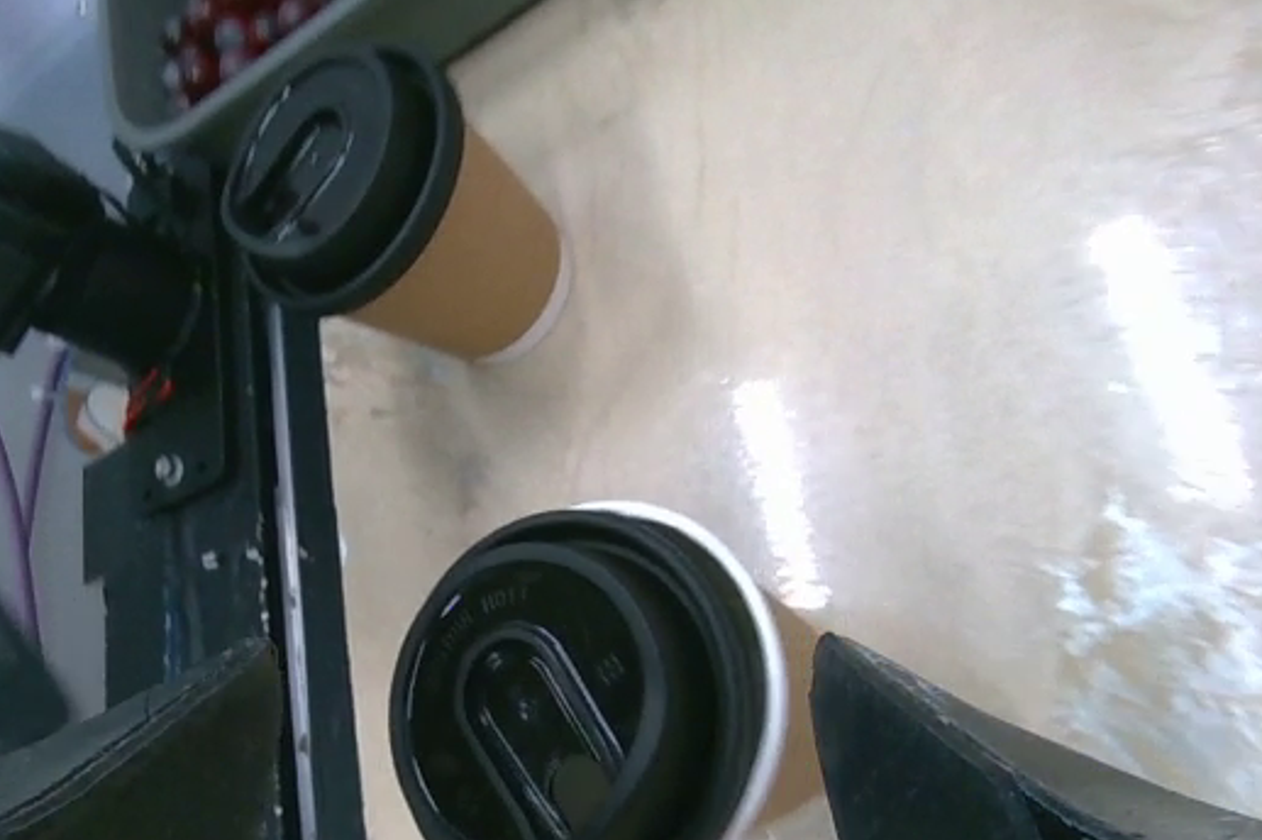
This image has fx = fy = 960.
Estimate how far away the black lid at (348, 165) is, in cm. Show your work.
Physical size ≈ 8.3 cm
Endpoints: (280, 302), (404, 55)
Apparent size = √((404 - 280)² + (302 - 55)²) = 276 px
Distance = focal length × physical size / apparent size = 960 × 8.3 / 276 = 28.9 cm
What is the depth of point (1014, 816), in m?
0.083
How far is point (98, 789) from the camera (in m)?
0.089
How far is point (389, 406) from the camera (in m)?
0.396
